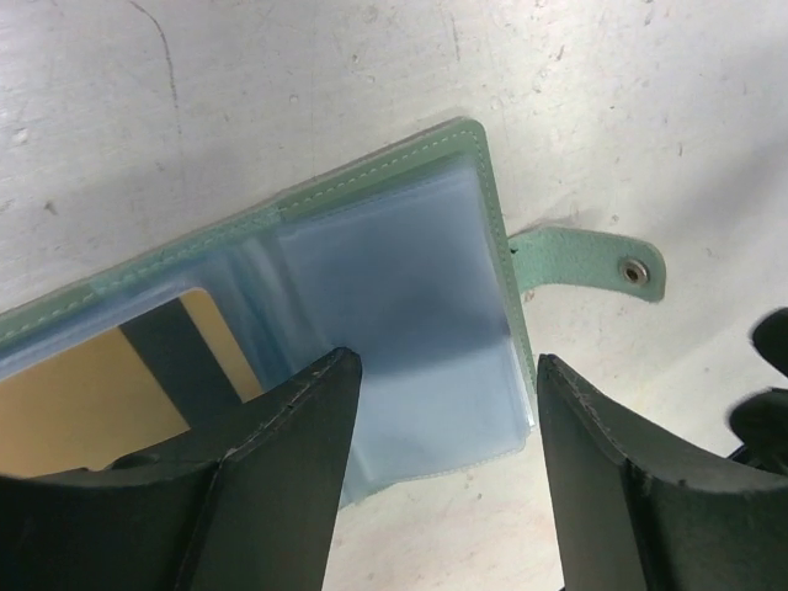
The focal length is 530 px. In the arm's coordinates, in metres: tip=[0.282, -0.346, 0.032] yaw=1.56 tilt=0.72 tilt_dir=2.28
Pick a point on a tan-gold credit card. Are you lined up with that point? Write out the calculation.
Tan-gold credit card: at (153, 378)
Going straight down, the gripper lands at: (429, 348)
Error right in the picture ≈ -0.069 m
Error up in the picture ≈ 0.013 m, after correcting for the viewing angle (in raw pixels, the point is below the landing spot)
Picture right, in the arm's axes = (cos(yaw), sin(yaw)) = (cos(1.56), sin(1.56)) = (0.011, 1.000)
Picture up, in the arm's axes = (-sin(yaw), cos(yaw)) = (-1.000, 0.011)
Move = error right · picture right + error up · picture up = -0.069 · (0.011, 1.000) + 0.013 · (-1.000, 0.011) = (-0.014, -0.069) m
New position = tip + move = (0.282, -0.346) + (-0.014, -0.069) = (0.268, -0.415) m
Length of the move = √((-0.014)² + (-0.069)²) = 0.070 m
Lined up (within 0.02 m)? 0.070 ≥ 0.02, so no
